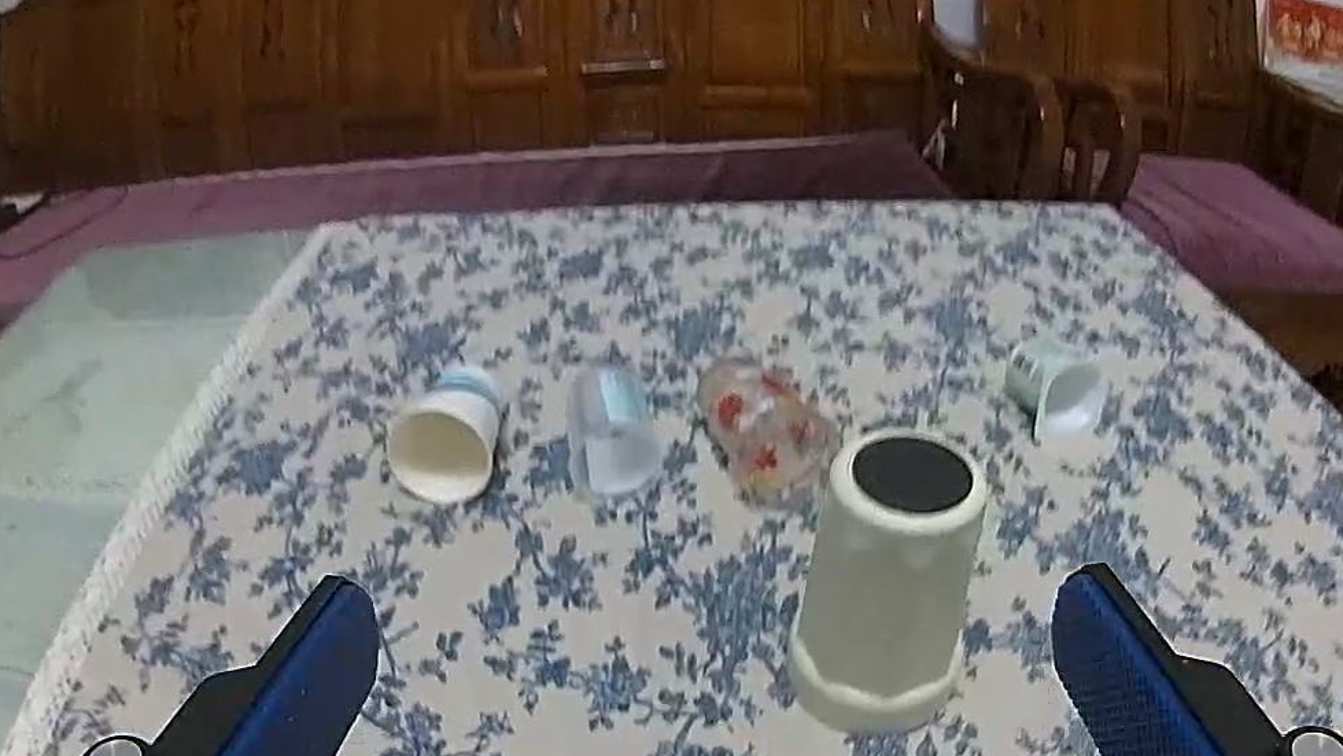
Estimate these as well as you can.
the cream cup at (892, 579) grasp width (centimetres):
7.1
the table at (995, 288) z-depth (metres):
0.805
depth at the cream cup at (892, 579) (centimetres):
33.5
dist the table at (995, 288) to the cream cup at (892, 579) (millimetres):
533
